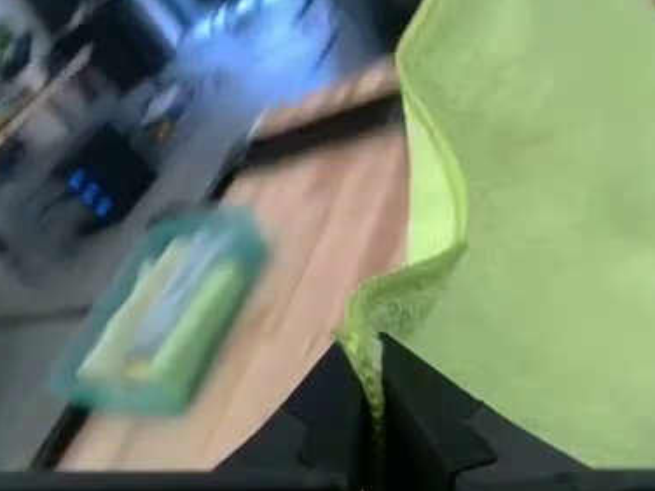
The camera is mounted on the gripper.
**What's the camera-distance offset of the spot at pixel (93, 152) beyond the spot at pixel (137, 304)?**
2773 millimeters

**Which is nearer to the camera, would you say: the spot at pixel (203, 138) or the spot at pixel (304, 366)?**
the spot at pixel (304, 366)

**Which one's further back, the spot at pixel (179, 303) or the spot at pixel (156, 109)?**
the spot at pixel (156, 109)

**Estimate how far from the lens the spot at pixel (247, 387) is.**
533 millimeters

